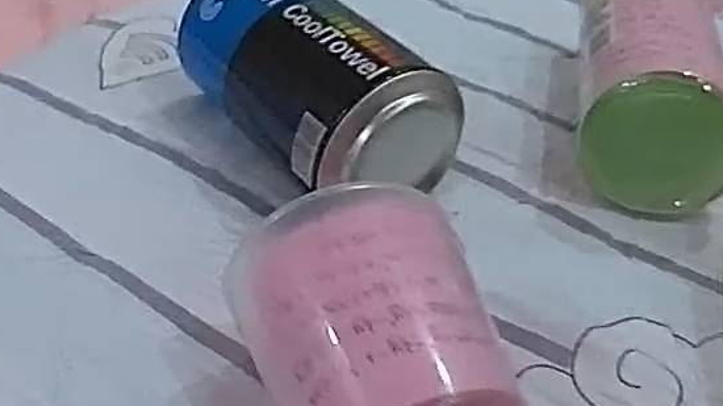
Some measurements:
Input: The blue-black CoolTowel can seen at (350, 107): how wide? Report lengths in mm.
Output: 58
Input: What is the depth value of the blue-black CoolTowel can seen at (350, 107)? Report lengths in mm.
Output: 260
